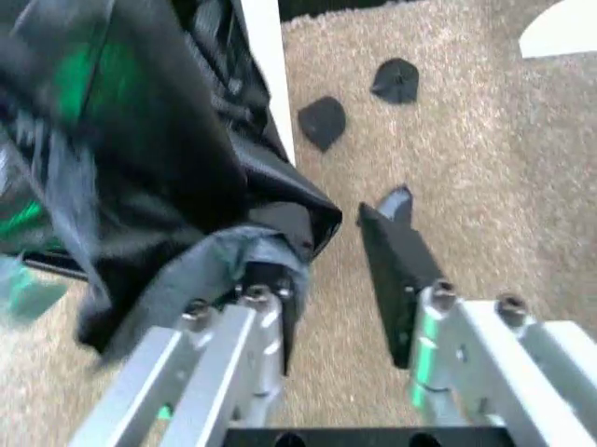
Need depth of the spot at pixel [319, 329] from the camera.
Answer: 13.4 inches
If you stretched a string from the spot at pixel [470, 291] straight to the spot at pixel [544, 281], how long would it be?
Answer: 3.0 inches
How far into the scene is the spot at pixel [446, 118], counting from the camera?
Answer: 15.4 inches
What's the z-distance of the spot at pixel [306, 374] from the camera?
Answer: 12.9 inches
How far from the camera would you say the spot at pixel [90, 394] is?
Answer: 14.2 inches
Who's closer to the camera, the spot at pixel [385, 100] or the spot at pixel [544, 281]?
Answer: The spot at pixel [544, 281]
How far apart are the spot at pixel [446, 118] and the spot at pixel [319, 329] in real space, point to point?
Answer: 10.3 inches
